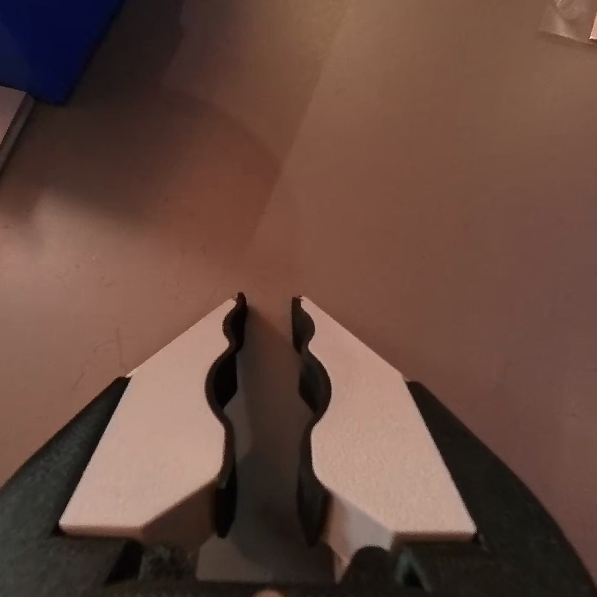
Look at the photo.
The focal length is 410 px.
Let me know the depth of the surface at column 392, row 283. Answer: 16.3 cm
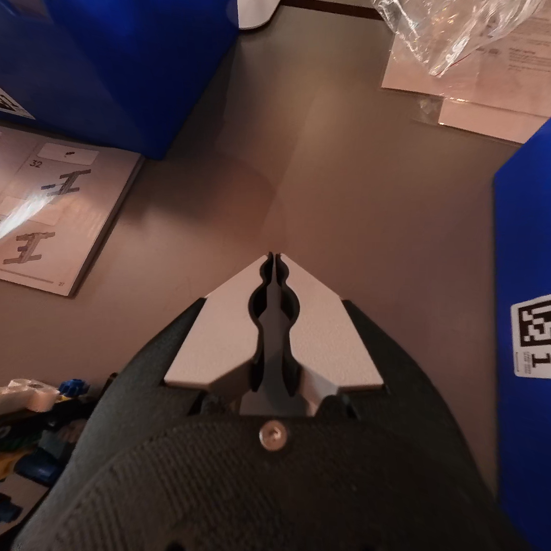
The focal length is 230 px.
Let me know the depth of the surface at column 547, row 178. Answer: 13.1 cm
